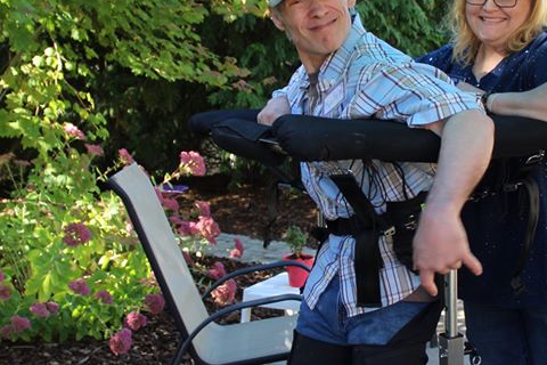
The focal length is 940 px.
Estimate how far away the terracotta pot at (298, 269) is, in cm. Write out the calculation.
Endpoints: (300, 253), (300, 291)
Physical size ~ 17.0 cm
Size in pixels = 291 - 253 = 38 px
Distance from the camera = focal length * physical size / size in pixels = 940 * 17.0 / 38 = 420.5 cm
